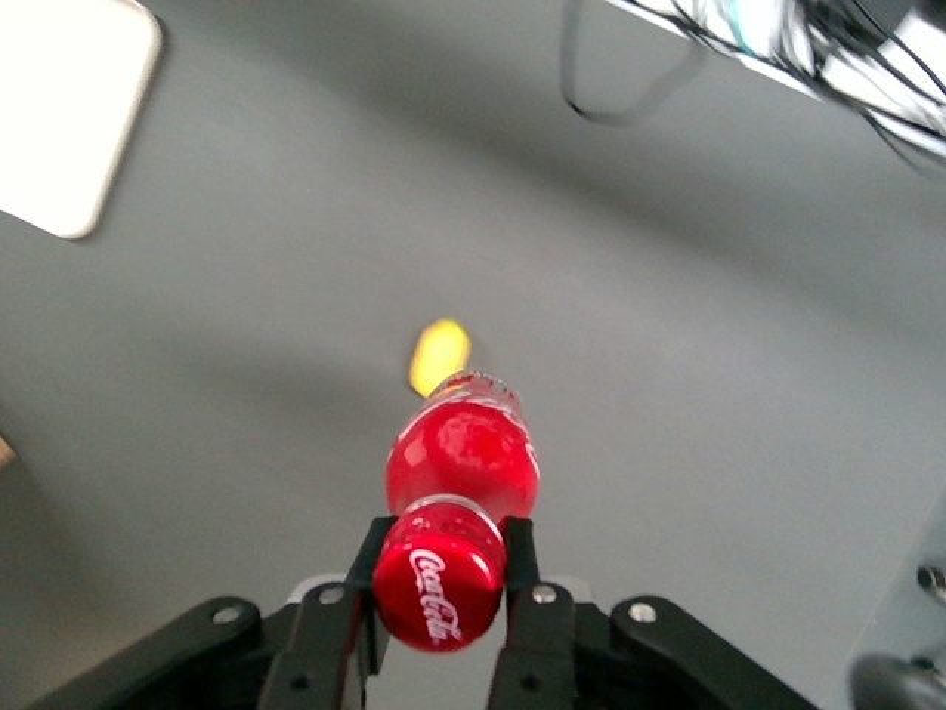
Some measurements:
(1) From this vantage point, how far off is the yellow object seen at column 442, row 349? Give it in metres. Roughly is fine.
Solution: 0.59 metres
